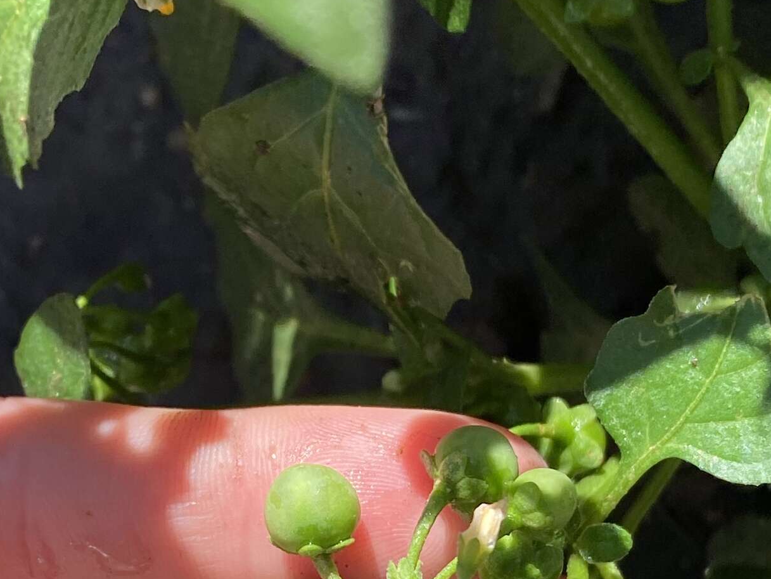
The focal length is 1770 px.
The cluster of green berries at (462, 486) — depth? Answer in centimetres.

13.9 centimetres

